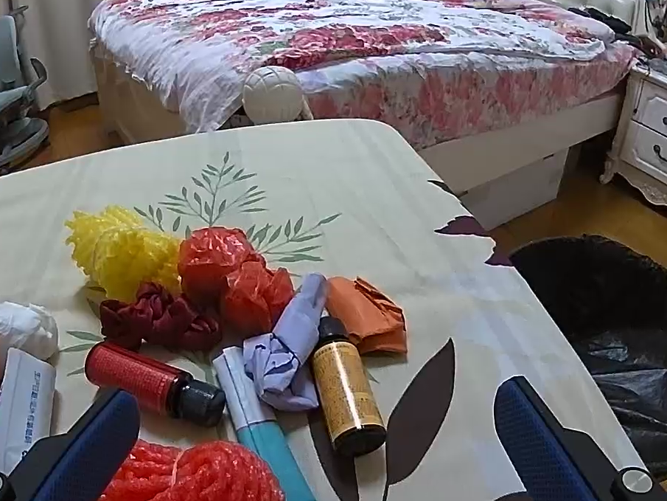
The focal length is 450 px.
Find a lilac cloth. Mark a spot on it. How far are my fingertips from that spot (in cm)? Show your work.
Where the fingertips would meet: pixel (310, 380), depth ~ 13.1 cm
Lilac cloth: pixel (273, 357), depth ~ 20.3 cm
Forward = object depth - fingertip depth = 20.3 - 13.1 = 7.2 cm
Right of the fingertips ~ -1.7 cm
Down from the fingertips ~ 0.9 cm
Total distance = sqrt(forward**2 + right**2 + down**2) = sqrt(7.2**2 + (-1.7)**2 + 0.9**2) = 7.5 cm
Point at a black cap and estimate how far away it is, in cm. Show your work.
Position in the image: (200, 403)
Edges: (175, 394), (223, 412)
Size in the image = sqrt((223 - 175)**2 + (412 - 394)**2) = 51 px
Real size ~ 2.3 cm
Distance = focal length * real size / size in the image = 450 * 2.3 / 51 = 20.3 cm
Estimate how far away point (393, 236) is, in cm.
31.9
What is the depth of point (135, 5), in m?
1.556
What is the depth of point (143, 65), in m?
0.994
